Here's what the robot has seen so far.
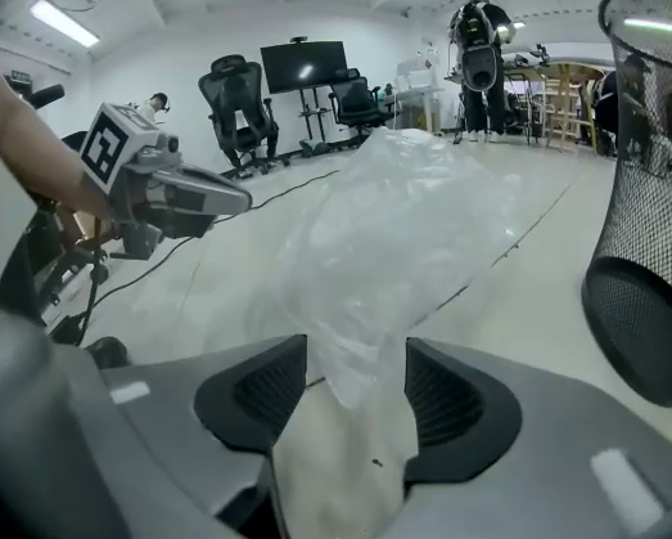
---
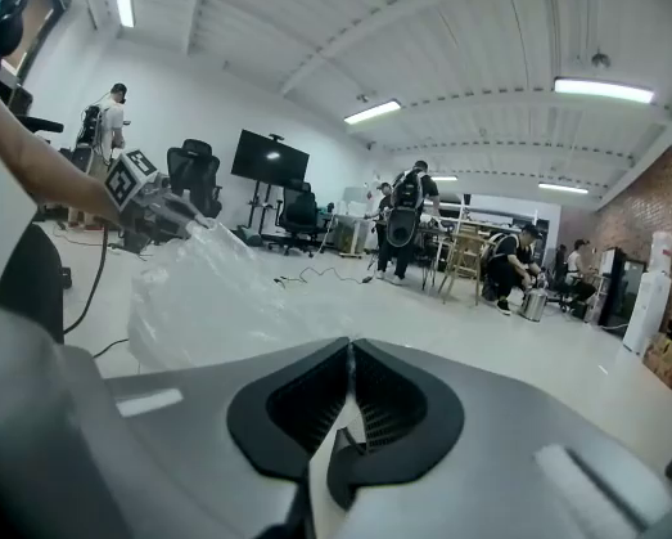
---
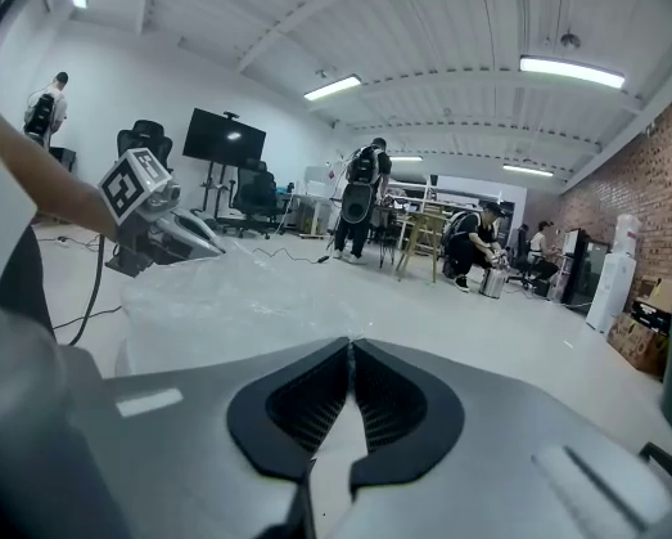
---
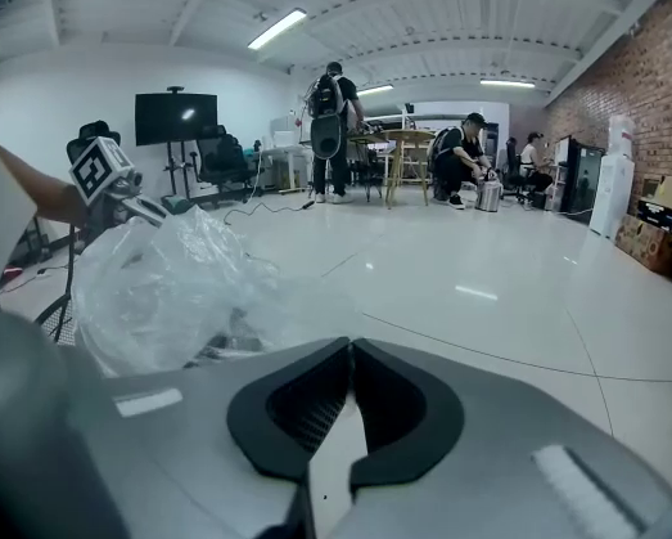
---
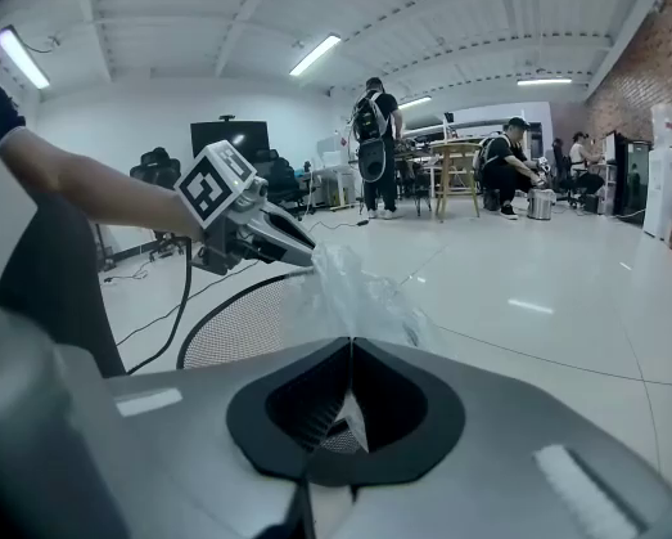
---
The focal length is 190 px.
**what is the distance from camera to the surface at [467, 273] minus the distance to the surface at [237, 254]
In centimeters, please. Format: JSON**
{"estimate_cm": 47.3}

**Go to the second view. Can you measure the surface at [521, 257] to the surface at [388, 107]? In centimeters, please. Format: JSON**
{"estimate_cm": 283.6}

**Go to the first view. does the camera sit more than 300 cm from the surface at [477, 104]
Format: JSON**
{"estimate": false}

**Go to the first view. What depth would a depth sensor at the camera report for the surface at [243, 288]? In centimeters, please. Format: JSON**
{"estimate_cm": 28.5}

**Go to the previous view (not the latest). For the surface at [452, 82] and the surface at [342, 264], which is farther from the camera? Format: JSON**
{"estimate": "surface at [452, 82]"}

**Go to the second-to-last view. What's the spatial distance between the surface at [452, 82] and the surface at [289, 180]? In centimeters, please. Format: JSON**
{"estimate_cm": 463.7}

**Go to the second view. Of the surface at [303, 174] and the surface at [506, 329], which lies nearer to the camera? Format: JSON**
{"estimate": "surface at [506, 329]"}

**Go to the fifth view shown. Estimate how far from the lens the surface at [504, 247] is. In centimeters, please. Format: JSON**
{"estimate_cm": 88.2}

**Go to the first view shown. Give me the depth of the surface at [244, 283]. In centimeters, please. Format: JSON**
{"estimate_cm": 29.3}

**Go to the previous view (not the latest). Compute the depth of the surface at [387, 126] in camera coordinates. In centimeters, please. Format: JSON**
{"estimate_cm": 434.0}

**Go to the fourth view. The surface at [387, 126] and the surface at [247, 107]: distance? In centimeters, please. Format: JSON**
{"estimate_cm": 358.6}

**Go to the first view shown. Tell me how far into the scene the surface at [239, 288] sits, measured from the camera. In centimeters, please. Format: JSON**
{"estimate_cm": 28.6}

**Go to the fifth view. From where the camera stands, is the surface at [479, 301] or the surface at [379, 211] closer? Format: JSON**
{"estimate": "surface at [479, 301]"}

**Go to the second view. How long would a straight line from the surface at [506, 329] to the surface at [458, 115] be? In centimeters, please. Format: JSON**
{"estimate_cm": 342.7}

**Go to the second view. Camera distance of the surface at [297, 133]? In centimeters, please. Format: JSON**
{"estimate_cm": 322.7}

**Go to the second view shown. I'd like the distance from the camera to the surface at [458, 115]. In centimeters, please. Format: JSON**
{"estimate_cm": 233.2}

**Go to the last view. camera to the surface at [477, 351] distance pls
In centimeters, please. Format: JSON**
{"estimate_cm": 38.0}

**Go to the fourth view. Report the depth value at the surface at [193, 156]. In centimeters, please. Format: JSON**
{"estimate_cm": 189.5}

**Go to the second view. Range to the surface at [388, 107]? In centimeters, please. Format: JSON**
{"estimate_cm": 226.3}

